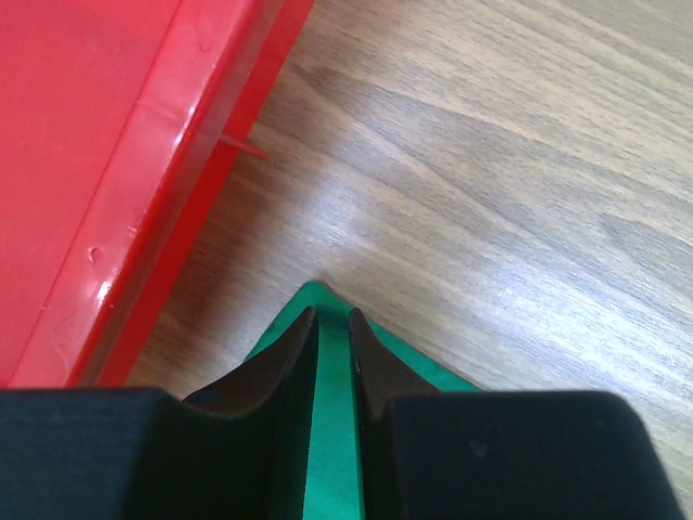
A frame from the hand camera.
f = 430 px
How much distance separates the camera from the spot at pixel x=257, y=395 (centimetres)? Reply in plain English.
Answer: 7.6 cm or so.
depth check: the spot at pixel x=668, y=27 vs the spot at pixel x=34, y=200, which is farther
Reply in plain English.
Answer: The spot at pixel x=34, y=200 is deeper.
Now find how far the spot at pixel x=668, y=27 is from the spot at pixel x=612, y=65. Answer in centimetres. Reply in plain English.
Answer: Just about 2.0 cm.
For this image, determine the depth of the spot at pixel x=390, y=306. Answer in centimetres. Reply in plain English.
Answer: Its depth is about 16.1 cm.
How far from the spot at pixel x=390, y=306 is the spot at pixel x=363, y=244 (centimetres)? Reply in plain English.
Answer: 2.6 cm or so.
